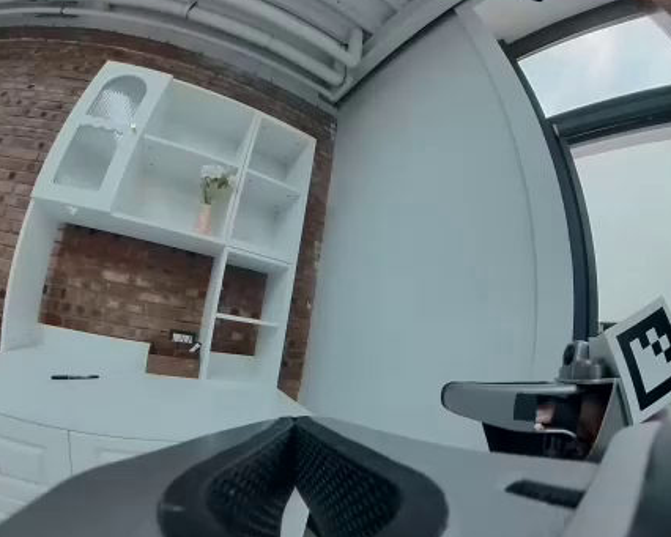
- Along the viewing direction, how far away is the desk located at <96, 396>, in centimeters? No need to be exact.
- 34cm.
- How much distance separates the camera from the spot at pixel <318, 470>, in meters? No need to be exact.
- 0.07m.
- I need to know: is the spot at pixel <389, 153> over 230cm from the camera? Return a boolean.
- False
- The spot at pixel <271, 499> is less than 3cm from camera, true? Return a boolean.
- False
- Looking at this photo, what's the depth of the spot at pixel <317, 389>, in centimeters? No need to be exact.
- 114cm.
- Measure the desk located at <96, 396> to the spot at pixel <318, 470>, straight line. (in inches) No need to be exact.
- 26in.
